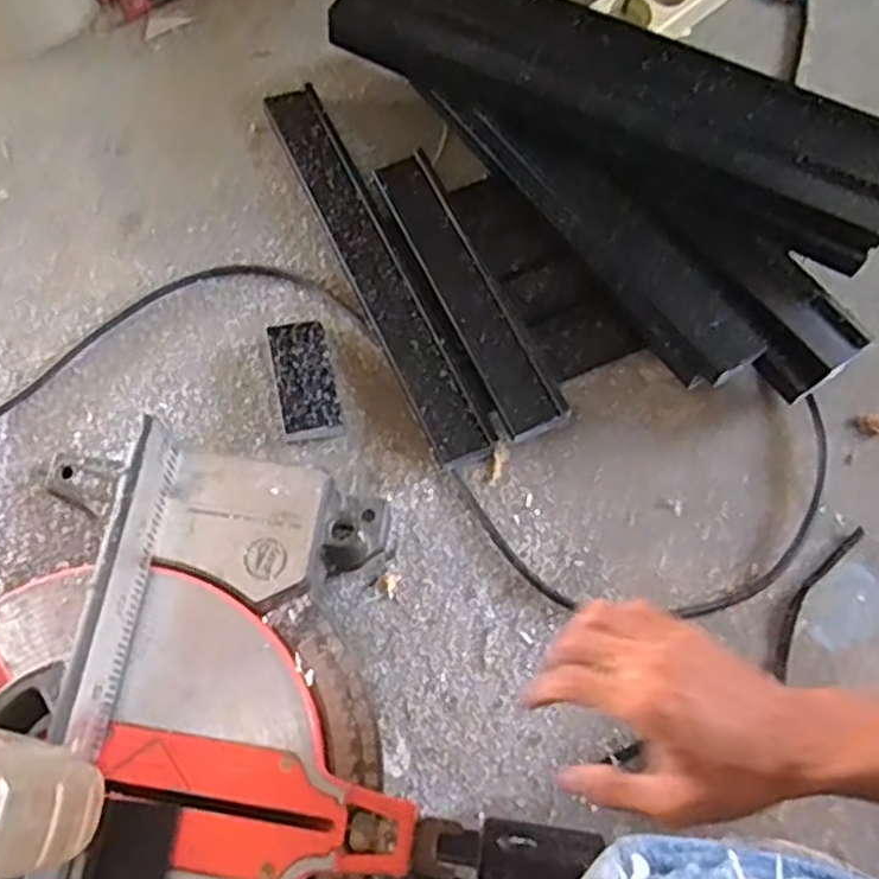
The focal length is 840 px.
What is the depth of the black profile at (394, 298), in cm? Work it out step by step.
Opposite edges: (291, 91), (478, 456)
Actual size ≈ 33.9 cm
Size in pixels = sqrt((478 - 291)^2 + (456 - 91)^2) = 410 px
Distance = focal length * actual size / size in pixels = 840 * 33.9 / 410 = 69.5 cm
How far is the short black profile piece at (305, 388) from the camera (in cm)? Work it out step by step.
Opposite edges: (293, 323), (317, 439)
Actual size ≈ 9.4 cm
Size in pixels = sqrt((317 - 293)^2 + (439 - 323)^2) = 118 px
Distance = focal length * actual size / size in pixels = 840 * 9.4 / 118 = 66.9 cm
